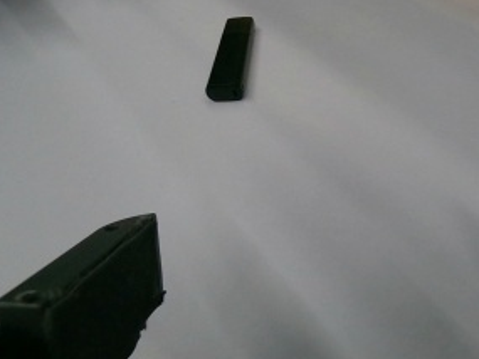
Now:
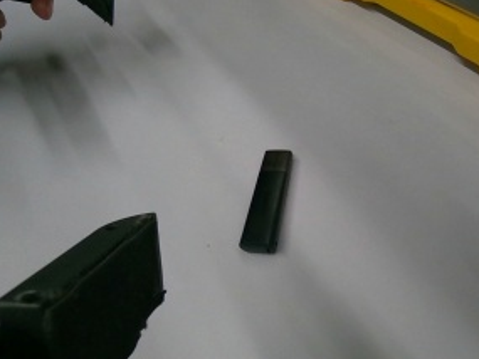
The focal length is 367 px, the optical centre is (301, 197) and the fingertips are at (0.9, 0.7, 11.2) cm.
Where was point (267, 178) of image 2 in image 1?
[231, 38]
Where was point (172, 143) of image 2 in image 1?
[131, 25]
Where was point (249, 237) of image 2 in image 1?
[216, 80]
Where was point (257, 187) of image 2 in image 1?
[221, 46]
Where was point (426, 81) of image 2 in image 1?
out of view
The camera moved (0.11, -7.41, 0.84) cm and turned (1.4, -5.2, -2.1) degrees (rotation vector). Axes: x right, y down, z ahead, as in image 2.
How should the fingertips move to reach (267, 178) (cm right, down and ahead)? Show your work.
Match in image 1: (231, 38)
Lens distortion: small
With the camera's turn undone = (231, 38) rotated by (-1.4, 5.2, 2.1) degrees = (271, 49)
Disparity in y = 49 − 178 = -129 px
Pixels from centre = 49 − 197 = -148 px
Depth = (focal length × move down − pixels from centre × move ahead) ÷ disparity = (367 × (-7.41) − (-148) × 0.84) ÷ (-129) = (-2719.47 − (-124.32)) ÷ (-129) = -2595.15 ÷ (-129) = 20.1 cm
Right of the camera = (x − centre x) × depth ÷ focal length = (267 − 301) × 20.1 ÷ 367 = -1.9 cm
Down from the camera = (y − centre y) × depth ÷ focal length = (178 − 197) × 20.1 ÷ 367 = -1.0 cm
From the fingertips = (right, down, depth) − fingertips = (-1.9, -1.0, 20.1) − (0.9, 0.7, 11.2) = (-2.8, -1.7, 8.9) cm
If I closed now, would that point be between the fingertips? no
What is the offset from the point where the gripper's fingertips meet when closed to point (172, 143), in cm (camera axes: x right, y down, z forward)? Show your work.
Match in image 1: (131, 25)
Lens distortion: small
With the camera's turn undone = (131, 25) rotated by (-1.4, 5.2, 2.1) degrees = (177, 36)
Disparity in y = 36 − 143 = -107 px
Pixels from centre = 36 − 197 = -161 px
Depth = (focal length × move down − pixels from centre × move ahead) ÷ disparity = (367 × (-7.41) − (-161) × 0.84) ÷ (-107) = (-2719.47 − (-135.24)) ÷ (-107) = -2584.23 ÷ (-107) = 24.2 cm
Right of the camera = (x − centre x) × depth ÷ focal length = (172 − 301) × 24.2 ÷ 367 = -8.5 cm
Down from the camera = (y − centre y) × depth ÷ focal length = (143 − 197) × 24.2 ÷ 367 = -3.6 cm
From the fingertips = (right, down, depth) − fingertips = (-8.5, -3.6, 24.2) − (0.9, 0.7, 11.2) = (-9.4, -4.3, 13.0) cm
If I closed now, would that point be between the fingertips? no
